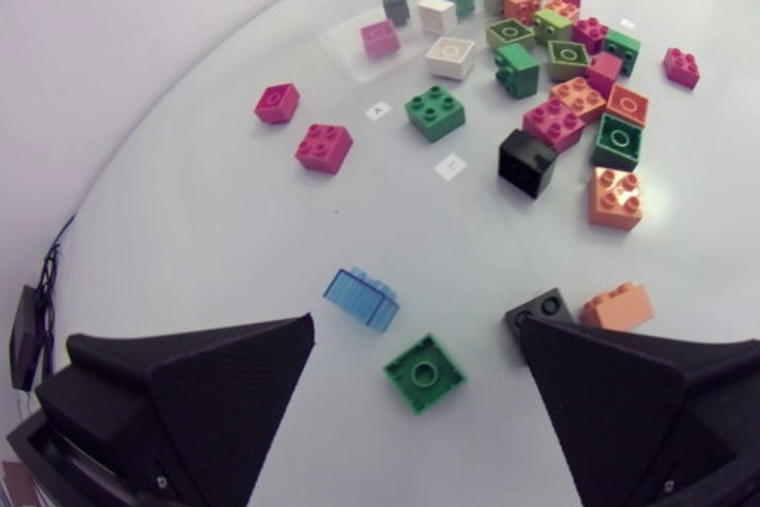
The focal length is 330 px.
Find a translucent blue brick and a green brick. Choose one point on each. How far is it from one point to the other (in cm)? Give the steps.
Translucent blue brick: pixel (363, 297), depth ~ 17.0 cm
Green brick: pixel (424, 374), depth ~ 16.3 cm
Difference in the image plane ~ 5.2 cm
Depth difference = 17.0 - 16.3 = 0.7 cm
Total distance = sqrt(difference in the image plane**2 + depth difference**2) = sqrt(5.2**2 + 0.7**2) = 5.2 cm
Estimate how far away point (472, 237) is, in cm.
20.2
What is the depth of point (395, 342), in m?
0.188
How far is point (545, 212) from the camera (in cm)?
19.9
